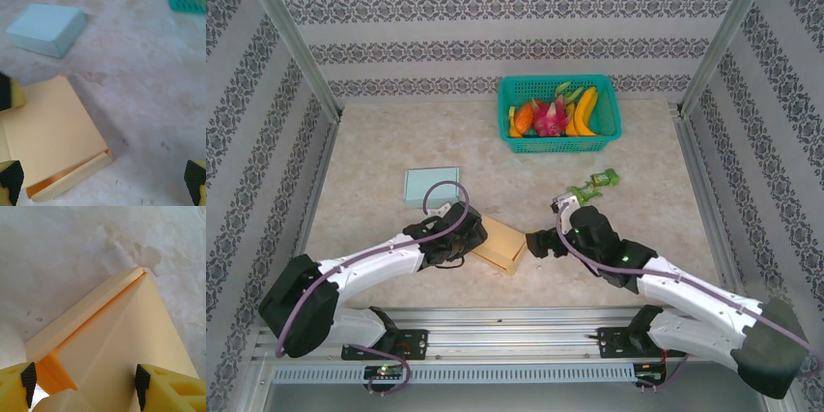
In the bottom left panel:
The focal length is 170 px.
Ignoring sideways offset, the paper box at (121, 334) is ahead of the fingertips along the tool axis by 0.4 in.
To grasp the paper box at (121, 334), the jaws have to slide right.
